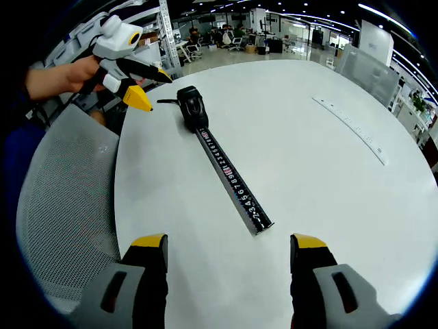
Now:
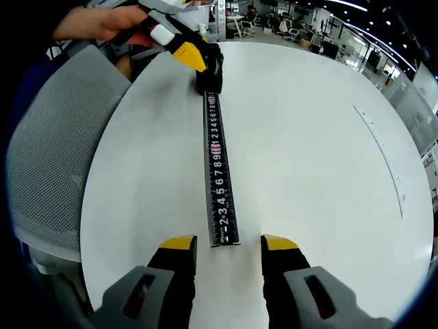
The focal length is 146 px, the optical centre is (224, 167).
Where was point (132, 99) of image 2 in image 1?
[128, 150]
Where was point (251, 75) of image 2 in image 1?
[223, 102]
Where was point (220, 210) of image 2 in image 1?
[250, 209]
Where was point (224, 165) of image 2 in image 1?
[239, 179]
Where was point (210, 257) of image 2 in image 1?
[255, 246]
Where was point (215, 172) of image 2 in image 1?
[235, 186]
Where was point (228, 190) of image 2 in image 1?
[249, 194]
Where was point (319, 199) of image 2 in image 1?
[310, 177]
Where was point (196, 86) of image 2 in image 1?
[185, 125]
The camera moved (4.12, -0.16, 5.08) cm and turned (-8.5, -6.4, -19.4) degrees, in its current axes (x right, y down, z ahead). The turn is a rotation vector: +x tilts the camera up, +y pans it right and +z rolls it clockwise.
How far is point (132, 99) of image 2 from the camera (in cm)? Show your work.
In image 1: (128, 150)
Lens distortion: too large to triangulate
Depth ≈ 25.0 cm
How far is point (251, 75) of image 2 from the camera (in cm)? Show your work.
In image 1: (223, 102)
Lens distortion: too large to triangulate
Depth ≈ 26.6 cm
